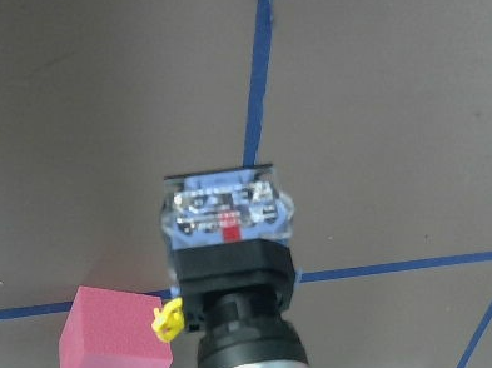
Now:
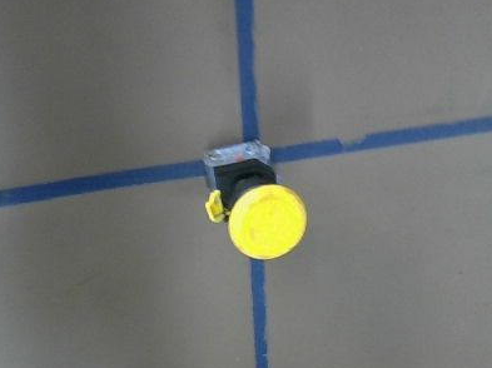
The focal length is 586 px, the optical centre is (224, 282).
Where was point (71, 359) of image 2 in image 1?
[26, 164]
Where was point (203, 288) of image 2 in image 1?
[190, 91]
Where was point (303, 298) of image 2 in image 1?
[303, 121]
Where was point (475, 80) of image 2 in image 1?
out of view
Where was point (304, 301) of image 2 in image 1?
[303, 124]
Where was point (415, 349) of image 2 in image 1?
[411, 200]
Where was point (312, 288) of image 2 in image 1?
[314, 109]
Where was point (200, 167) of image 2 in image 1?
out of view
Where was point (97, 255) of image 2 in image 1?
[64, 26]
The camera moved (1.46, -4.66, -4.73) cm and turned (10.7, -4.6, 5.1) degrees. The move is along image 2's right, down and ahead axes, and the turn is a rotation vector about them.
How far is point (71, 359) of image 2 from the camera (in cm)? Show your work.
Match in image 1: (26, 164)
Lens distortion: small
With the camera's turn undone = (26, 164) rotated by (-10.7, 4.6, -5.1) degrees = (76, 292)
Disparity in y = 292 − 359 = -67 px
Pixels from centre = 292 − 282 = 10 px
Depth = (focal length × move down − pixels from centre × move ahead) / disparity = (586 × (-4.66) − 10 × (-4.73)) / (-67) = (-2730.76 − (-47.3)) / (-67) = -2683.46 / (-67) = 40.1 cm
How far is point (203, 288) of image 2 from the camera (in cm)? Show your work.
Match in image 1: (190, 91)
Lens distortion: small
With the camera's turn undone = (190, 91) rotated by (-10.7, 4.6, -5.1) degrees = (226, 208)
Disparity in y = 208 − 288 = -80 px
Pixels from centre = 208 − 282 = -74 px
Depth = (focal length × move down − pixels from centre × move ahead) / disparity = (586 × (-4.66) − (-74) × (-4.73)) / (-80) = (-2730.76 − 350.02) / (-80) = -3080.78 / (-80) = 38.5 cm
